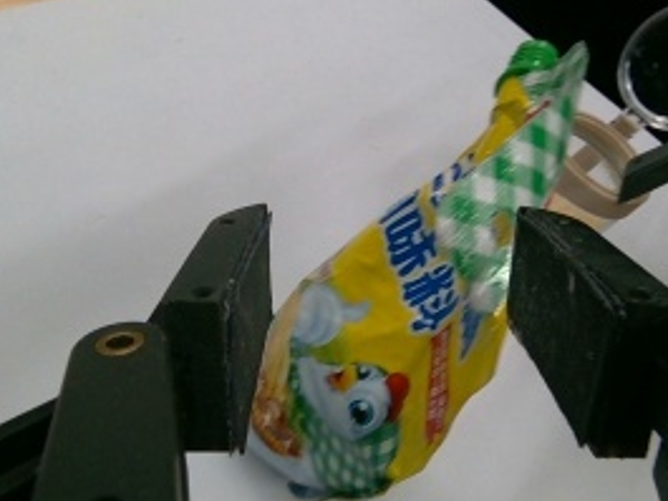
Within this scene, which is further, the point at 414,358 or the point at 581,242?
the point at 414,358

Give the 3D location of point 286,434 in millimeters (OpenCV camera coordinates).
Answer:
(-19, 75, 223)

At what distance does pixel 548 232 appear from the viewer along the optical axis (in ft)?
0.30

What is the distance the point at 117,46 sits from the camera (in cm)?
36.3

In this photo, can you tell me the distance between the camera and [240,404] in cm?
8.6

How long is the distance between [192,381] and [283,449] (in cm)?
15.9

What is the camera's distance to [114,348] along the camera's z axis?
0.07 m

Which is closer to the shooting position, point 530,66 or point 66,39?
point 530,66

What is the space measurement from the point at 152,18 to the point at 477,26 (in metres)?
0.34

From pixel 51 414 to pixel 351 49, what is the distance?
441mm

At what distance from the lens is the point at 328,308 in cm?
21.5

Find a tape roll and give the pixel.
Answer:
[591, 167]

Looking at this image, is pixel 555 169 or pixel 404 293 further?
pixel 404 293

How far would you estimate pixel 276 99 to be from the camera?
393 mm

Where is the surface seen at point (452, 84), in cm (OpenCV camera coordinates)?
(10.7, -15.0, 49.1)

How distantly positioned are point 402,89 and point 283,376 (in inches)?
12.18

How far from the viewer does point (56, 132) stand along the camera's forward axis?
0.31 meters

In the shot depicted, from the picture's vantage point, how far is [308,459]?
0.711 feet

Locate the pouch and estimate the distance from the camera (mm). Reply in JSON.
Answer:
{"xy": [397, 318], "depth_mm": 198}
